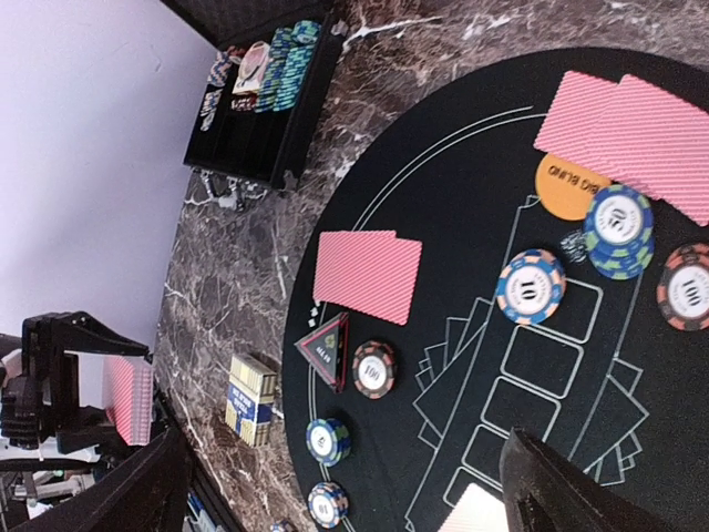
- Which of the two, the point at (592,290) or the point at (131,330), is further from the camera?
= point at (131,330)
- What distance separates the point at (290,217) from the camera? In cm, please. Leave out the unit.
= 39.7
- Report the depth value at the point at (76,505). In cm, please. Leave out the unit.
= 5.2
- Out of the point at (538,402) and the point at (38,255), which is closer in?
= point at (538,402)
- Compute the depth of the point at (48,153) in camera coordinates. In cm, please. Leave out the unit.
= 48.6
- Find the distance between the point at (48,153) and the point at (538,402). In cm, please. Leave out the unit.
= 73.3
